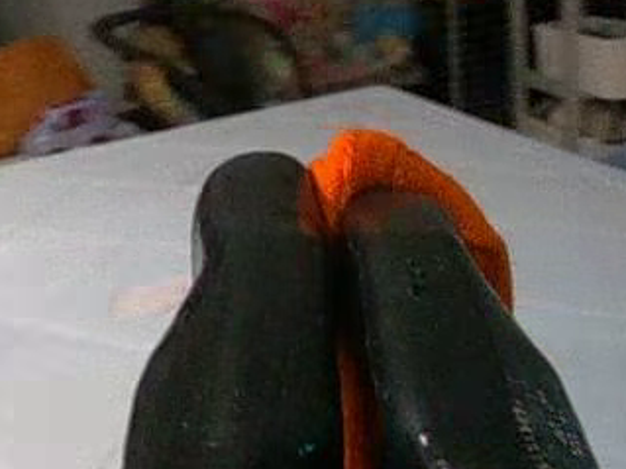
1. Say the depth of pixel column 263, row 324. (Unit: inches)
2.6 in, roughly.
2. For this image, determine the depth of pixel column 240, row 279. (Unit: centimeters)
Somewhere near 7.1 cm.
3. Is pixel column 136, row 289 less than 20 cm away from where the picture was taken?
Nope
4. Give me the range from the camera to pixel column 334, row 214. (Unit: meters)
Approximately 0.091 m.
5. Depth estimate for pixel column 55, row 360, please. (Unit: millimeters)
Its depth is about 448 mm.
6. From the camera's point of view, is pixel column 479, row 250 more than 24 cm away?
Nope
